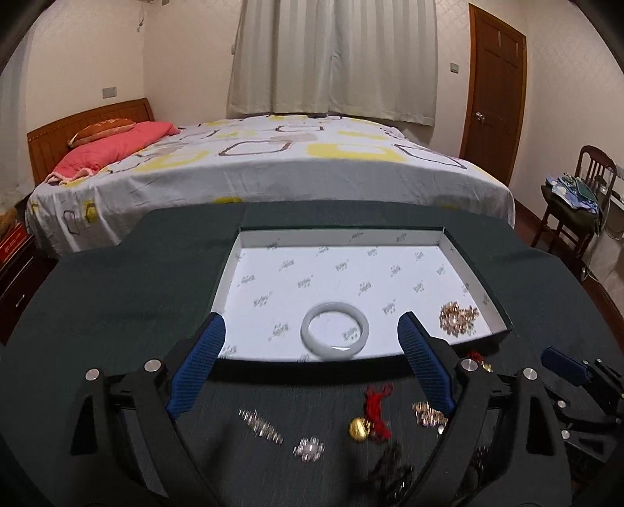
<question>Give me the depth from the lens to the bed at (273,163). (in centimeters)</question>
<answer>53.2 centimeters</answer>
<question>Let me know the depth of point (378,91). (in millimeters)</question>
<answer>1467 millimeters</answer>
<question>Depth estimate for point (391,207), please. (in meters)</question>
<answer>0.512 meters</answer>
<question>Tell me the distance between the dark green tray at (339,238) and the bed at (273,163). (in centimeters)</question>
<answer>28.9 centimeters</answer>
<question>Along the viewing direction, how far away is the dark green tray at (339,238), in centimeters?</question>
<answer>35.3 centimeters</answer>
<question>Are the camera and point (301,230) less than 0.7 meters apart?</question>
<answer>Yes</answer>
